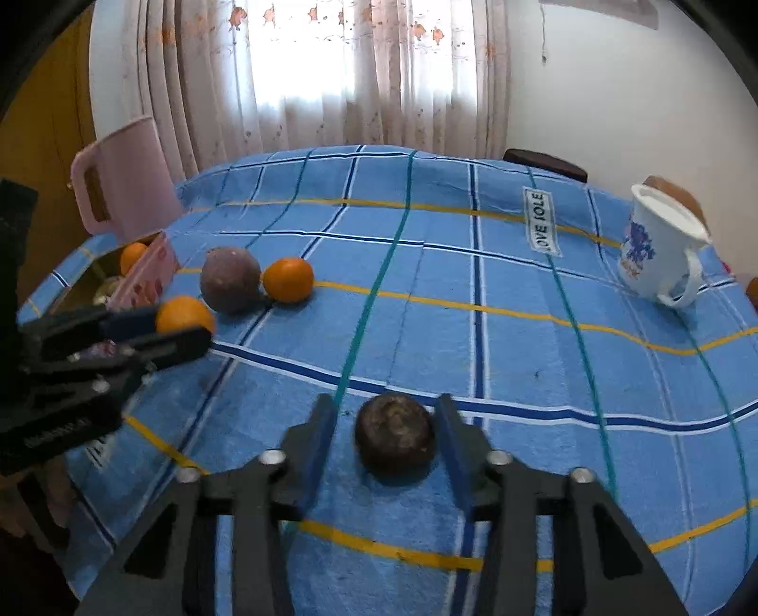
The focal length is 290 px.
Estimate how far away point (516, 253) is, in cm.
25.3
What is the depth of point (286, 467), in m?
0.074
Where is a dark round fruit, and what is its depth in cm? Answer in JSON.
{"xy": [230, 276], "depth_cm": 17.9}
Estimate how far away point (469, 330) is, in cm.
18.2
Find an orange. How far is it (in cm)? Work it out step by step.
Position in the image: (288, 279)
Edges: (288, 257), (288, 303)
Size in pixels = 303 - 257 = 46 px
Real size ≈ 3.3 cm
Distance from the camera = focal length · real size / size in pixels = 290 · 3.3 / 46 = 20.8 cm
